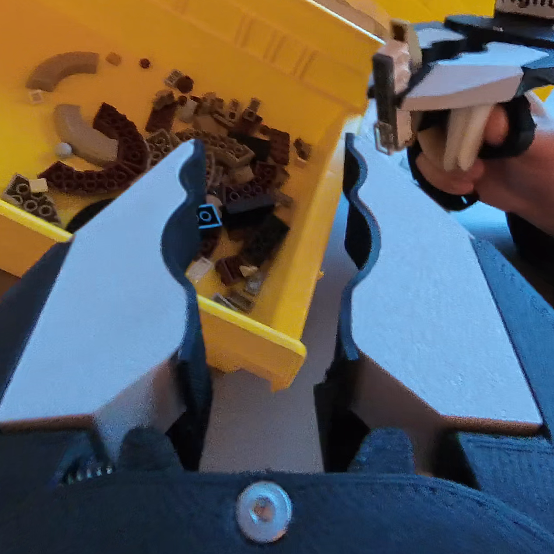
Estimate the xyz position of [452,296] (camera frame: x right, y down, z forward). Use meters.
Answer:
(0.030, 0.002, 0.083)

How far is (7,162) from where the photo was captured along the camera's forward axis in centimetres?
26.4

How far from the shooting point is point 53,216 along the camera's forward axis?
0.257 meters

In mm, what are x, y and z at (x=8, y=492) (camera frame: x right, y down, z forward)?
(-32, 24, 62)

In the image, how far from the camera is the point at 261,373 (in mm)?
228

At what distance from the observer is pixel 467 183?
29.2cm

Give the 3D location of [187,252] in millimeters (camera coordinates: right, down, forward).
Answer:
(-20, -7, 106)

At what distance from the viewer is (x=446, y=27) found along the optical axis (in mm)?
254

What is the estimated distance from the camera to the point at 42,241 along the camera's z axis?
0.171 meters

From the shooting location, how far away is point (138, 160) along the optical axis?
0.287 m

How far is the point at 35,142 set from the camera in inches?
10.82

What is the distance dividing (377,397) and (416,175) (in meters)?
0.261

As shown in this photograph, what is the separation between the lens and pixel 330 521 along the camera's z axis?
0.182 ft
